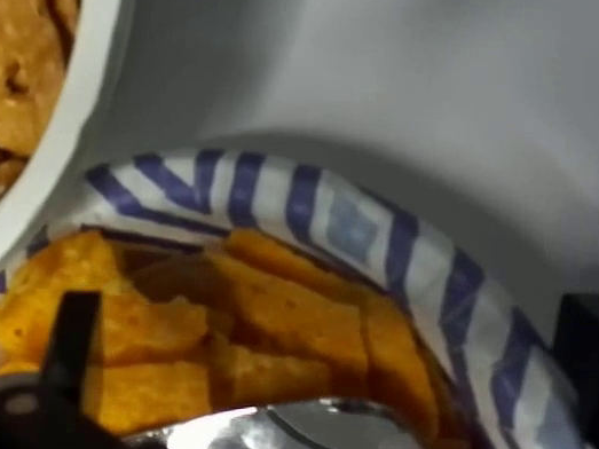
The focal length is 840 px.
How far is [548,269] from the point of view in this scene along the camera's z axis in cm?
18.7

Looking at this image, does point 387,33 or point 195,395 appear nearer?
point 195,395

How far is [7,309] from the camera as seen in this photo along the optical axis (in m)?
0.175

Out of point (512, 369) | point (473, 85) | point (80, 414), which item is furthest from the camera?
point (473, 85)

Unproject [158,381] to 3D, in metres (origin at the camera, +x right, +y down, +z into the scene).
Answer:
(-0.029, 0.032, 0.168)

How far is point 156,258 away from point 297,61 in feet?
0.185

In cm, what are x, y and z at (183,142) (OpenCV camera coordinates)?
(-2.9, -2.0, 20.5)

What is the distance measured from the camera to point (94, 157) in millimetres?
210

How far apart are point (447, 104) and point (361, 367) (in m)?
0.061

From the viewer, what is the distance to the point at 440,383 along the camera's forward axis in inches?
6.68

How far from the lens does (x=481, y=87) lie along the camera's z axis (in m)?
0.187

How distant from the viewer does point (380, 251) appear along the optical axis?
6.27 inches

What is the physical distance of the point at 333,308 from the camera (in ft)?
0.557

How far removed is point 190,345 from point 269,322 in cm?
1.7

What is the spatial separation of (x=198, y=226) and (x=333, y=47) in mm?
53

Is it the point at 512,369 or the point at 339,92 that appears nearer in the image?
the point at 512,369

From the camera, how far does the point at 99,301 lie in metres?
0.147

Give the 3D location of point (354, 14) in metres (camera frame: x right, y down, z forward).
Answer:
(0.012, -0.047, 0.192)

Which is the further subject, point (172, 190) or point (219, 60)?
point (219, 60)

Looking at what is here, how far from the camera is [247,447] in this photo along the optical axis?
0.168 meters

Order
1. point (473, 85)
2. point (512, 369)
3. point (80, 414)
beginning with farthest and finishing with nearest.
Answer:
1. point (473, 85)
2. point (512, 369)
3. point (80, 414)

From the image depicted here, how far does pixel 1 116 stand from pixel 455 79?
0.329ft

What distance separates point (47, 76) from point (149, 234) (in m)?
0.040
